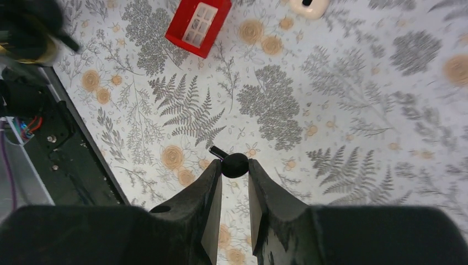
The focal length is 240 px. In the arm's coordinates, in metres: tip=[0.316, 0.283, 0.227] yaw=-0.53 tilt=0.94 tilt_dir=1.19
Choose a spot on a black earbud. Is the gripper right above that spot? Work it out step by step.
Black earbud: pixel (234, 161)
Going straight down, the gripper lands at: (234, 164)
Gap right in the picture ≈ 0.000 m
Gap up in the picture ≈ 0.001 m
Picture right, in the arm's axes = (cos(yaw), sin(yaw)) = (cos(-0.53), sin(-0.53)) = (0.863, -0.506)
Picture up, in the arm's axes = (-sin(yaw), cos(yaw)) = (0.506, 0.863)
Move = gap right × picture right + gap up × picture up = 0.000 × (0.863, -0.506) + 0.001 × (0.506, 0.863) = (0.001, 0.001) m
New position = tip + move = (0.316, 0.283) + (0.001, 0.001) = (0.317, 0.284) m
Length of the move = √(0.001² + 0.001²) = 0.001 m
Lined up (within 0.02 m)? 0.001 < 0.02, so yes
